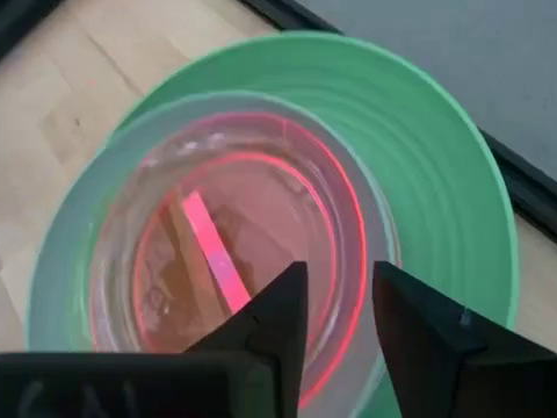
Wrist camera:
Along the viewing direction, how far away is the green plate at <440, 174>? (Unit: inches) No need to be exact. 6 inches
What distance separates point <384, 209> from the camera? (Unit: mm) 155 millimeters
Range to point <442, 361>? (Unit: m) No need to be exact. 0.06 meters
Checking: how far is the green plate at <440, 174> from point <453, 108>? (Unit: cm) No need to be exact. 3 centimeters
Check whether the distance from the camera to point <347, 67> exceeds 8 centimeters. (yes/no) yes
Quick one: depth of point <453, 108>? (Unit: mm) 165 millimeters
